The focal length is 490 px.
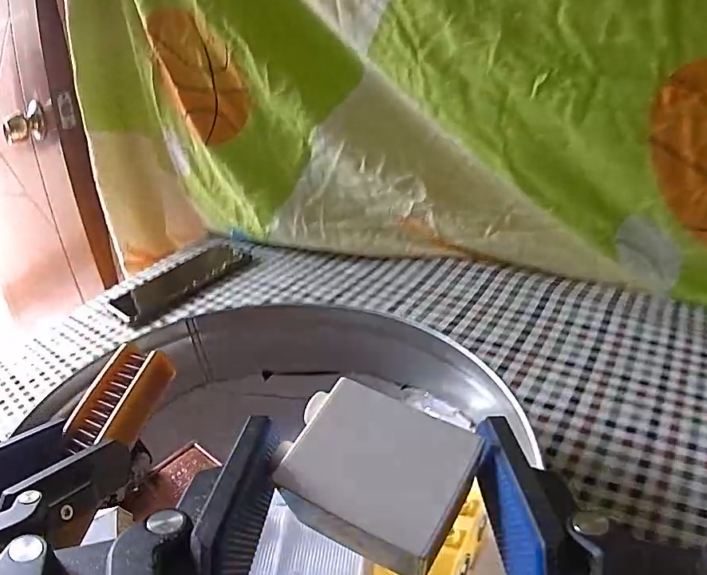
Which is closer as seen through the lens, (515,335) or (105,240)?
(515,335)

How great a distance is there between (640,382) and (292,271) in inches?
13.45

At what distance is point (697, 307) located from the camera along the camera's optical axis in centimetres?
34.5

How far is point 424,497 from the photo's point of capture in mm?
92

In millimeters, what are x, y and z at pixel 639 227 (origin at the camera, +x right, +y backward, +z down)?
(229, -345, -50)

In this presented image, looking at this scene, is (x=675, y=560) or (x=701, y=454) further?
(x=701, y=454)

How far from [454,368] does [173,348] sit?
0.180 metres

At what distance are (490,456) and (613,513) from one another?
0.163m

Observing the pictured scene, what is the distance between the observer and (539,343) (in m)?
0.340

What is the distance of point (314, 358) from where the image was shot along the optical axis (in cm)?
31.5

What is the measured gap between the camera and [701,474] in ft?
0.685

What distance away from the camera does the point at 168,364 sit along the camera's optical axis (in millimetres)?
185

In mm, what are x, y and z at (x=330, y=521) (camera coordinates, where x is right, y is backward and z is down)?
(-5, -96, 49)

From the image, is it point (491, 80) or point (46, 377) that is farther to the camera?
point (46, 377)

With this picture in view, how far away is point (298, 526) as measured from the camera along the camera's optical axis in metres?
0.187

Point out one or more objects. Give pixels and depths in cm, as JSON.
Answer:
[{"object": "white box", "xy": [381, 490], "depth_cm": 9.5}]

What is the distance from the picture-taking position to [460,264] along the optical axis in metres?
0.457
